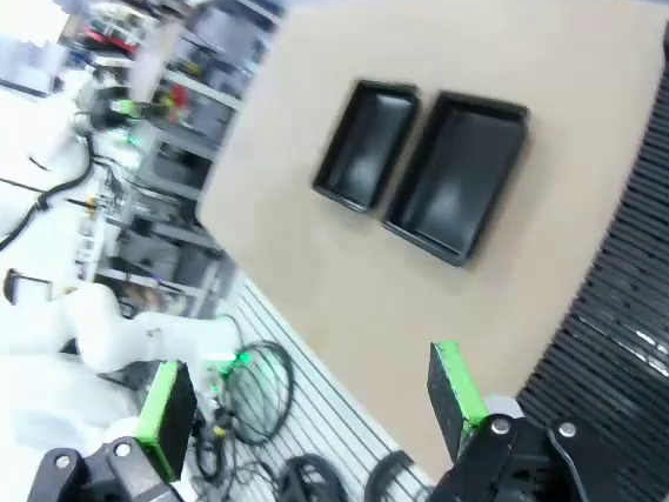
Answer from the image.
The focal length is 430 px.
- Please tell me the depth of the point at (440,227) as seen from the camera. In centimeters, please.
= 49.8
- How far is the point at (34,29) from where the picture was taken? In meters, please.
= 4.191
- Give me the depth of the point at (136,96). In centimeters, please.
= 229.0
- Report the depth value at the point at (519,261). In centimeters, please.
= 41.6
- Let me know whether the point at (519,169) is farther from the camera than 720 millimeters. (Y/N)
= N
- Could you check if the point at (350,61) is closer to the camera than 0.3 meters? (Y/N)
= N
